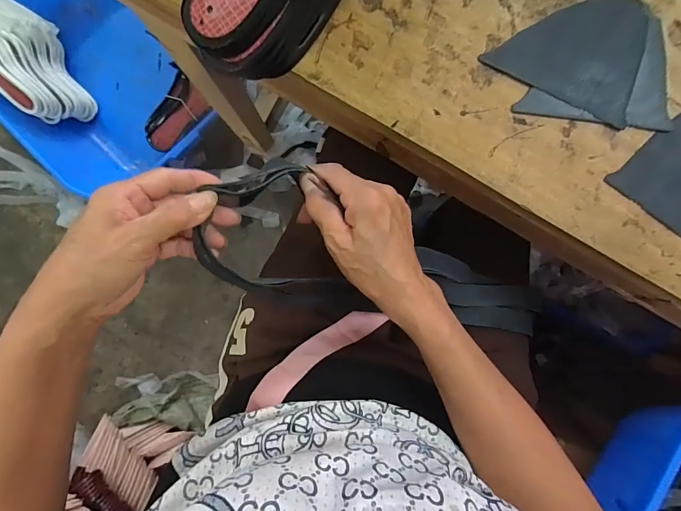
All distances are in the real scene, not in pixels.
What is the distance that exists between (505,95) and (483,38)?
52 mm

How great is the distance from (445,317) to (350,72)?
0.219 meters

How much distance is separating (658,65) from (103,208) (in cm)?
45.8

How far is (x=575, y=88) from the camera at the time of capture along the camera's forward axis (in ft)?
1.048

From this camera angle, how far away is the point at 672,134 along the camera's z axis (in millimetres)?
322

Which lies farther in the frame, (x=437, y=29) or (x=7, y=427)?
(x=437, y=29)

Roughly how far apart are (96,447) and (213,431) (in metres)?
0.656

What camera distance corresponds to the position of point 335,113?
349mm

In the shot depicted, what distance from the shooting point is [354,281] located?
282 mm

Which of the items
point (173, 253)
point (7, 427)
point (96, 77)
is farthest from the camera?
point (96, 77)

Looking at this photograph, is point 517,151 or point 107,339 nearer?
point 517,151

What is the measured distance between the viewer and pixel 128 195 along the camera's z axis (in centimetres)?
25.5

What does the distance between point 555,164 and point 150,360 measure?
3.398 feet

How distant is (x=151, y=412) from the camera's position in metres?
0.913

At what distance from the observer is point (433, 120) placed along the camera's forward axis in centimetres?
32.2

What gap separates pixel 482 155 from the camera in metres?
0.323

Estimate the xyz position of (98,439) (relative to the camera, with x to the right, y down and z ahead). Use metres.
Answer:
(-0.507, 0.384, 0.793)

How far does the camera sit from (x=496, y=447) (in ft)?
0.927

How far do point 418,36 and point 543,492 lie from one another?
14.65 inches

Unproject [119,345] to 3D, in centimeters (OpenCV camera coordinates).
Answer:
(-58.7, 23.9, 100.4)

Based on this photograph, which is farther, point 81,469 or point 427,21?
point 81,469

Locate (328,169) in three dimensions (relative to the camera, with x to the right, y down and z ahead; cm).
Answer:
(-0.9, -6.6, 28.5)

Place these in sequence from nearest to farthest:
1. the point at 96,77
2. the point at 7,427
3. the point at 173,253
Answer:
the point at 7,427, the point at 173,253, the point at 96,77
